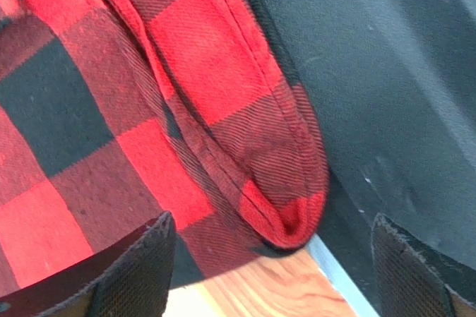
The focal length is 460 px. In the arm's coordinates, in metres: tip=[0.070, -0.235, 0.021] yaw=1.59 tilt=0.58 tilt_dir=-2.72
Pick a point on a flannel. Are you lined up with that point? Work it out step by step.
Flannel: pixel (60, 99)
Where the gripper would land: (279, 216)
Gap right in the picture: about -0.084 m
Gap up in the picture: about 0.036 m
Picture right, in the arm's axes = (cos(yaw), sin(yaw)) = (cos(1.59), sin(1.59)) = (-0.019, 1.000)
Picture up, in the arm's axes = (-sin(yaw), cos(yaw)) = (-1.000, -0.019)
Move = gap right * picture right + gap up * picture up = -0.084 * (-0.019, 1.000) + 0.036 * (-1.000, -0.019) = (-0.034, -0.085) m
New position = tip + move = (0.070, -0.235) + (-0.034, -0.085) = (0.036, -0.320) m
Distance to move = sqrt((-0.034)^2 + (-0.085)^2) = 0.092 m
Lined up (within 0.02 m)? 0.092 >= 0.02, so no
